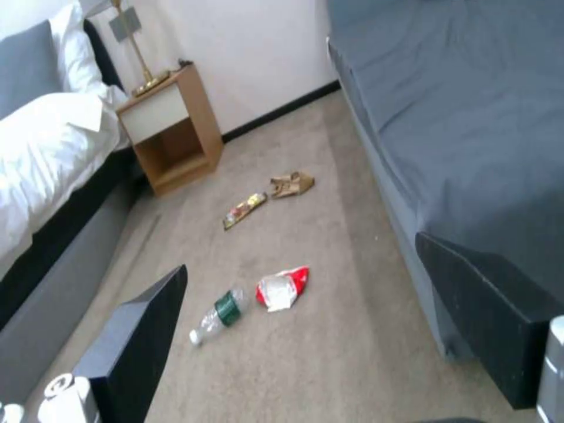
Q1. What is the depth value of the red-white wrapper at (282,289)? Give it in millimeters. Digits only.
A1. 797

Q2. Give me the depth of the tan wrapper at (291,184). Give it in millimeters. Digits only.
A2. 1147

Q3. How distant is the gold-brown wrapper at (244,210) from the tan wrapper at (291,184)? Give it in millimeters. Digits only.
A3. 218

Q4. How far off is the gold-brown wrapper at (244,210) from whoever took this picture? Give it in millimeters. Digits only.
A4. 1203

